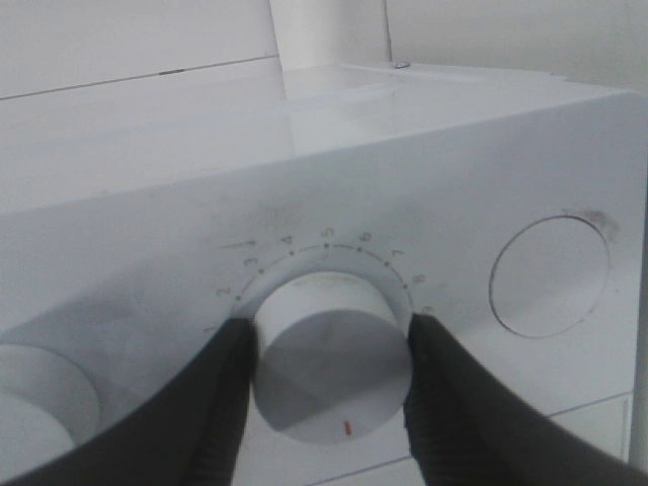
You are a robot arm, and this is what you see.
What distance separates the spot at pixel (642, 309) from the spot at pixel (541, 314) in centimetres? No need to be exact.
4
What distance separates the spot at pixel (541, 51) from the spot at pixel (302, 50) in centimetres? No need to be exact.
53
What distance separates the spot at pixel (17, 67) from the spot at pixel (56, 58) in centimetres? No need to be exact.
6
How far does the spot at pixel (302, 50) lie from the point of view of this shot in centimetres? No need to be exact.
69
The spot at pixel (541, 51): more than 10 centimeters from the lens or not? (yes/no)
yes
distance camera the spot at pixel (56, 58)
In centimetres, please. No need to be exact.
77
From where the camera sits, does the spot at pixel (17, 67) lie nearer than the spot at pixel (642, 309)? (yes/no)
no
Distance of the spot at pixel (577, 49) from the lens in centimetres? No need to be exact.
17
